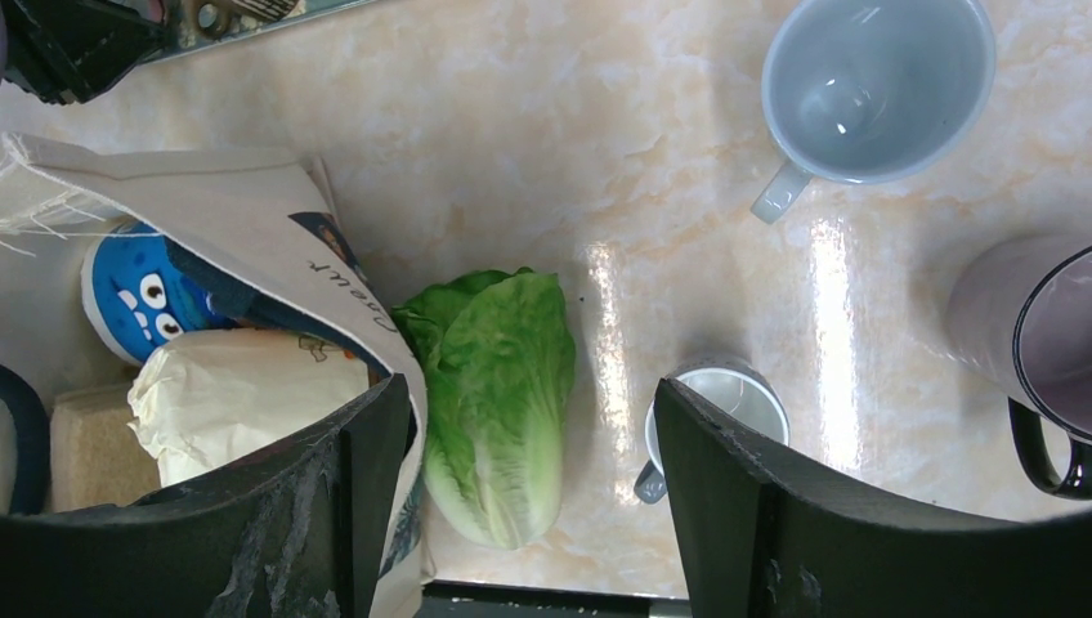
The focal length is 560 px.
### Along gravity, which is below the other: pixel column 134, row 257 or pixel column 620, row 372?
Pixel column 620, row 372

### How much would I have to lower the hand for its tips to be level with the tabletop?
22.5 cm

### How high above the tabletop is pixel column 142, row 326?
10.6 cm

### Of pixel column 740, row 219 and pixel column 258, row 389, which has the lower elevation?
Pixel column 740, row 219

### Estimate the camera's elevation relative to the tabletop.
36.3 cm

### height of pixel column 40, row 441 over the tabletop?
15.1 cm

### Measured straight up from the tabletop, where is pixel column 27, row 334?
14.6 cm

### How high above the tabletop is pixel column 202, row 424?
16.5 cm

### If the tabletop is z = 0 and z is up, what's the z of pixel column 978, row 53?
9.6 cm

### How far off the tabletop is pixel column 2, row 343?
16.1 cm

